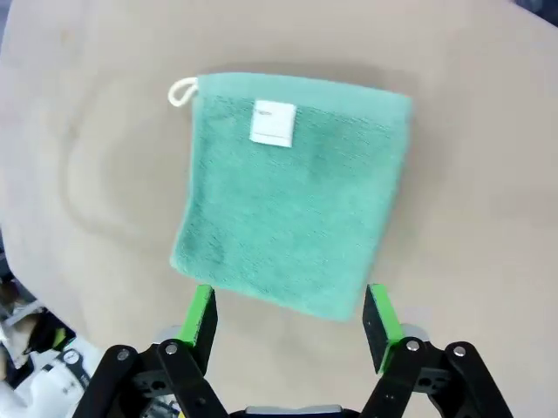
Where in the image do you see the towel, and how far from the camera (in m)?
[292, 209], 0.235 m

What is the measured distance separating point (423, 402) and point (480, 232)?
0.204 m

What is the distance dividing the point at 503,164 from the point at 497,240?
0.062 meters

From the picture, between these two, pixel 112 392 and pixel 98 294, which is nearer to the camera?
pixel 112 392

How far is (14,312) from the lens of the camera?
1.413m

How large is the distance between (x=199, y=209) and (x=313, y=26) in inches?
6.88

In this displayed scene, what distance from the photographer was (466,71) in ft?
0.612

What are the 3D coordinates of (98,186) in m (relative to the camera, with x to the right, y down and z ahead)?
(-0.219, -0.034, 0.336)

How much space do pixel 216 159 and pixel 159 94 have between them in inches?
3.93

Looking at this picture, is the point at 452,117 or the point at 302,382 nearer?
the point at 452,117

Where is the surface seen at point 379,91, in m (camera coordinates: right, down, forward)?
(0.064, -0.080, 0.186)

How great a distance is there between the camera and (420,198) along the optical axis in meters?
0.226

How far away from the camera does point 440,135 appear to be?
207mm

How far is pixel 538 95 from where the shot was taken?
0.169m

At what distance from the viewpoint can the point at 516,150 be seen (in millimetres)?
189

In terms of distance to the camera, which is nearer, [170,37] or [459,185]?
[459,185]

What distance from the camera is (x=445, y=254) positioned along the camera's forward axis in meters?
0.231

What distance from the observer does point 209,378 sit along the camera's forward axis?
14.68 inches
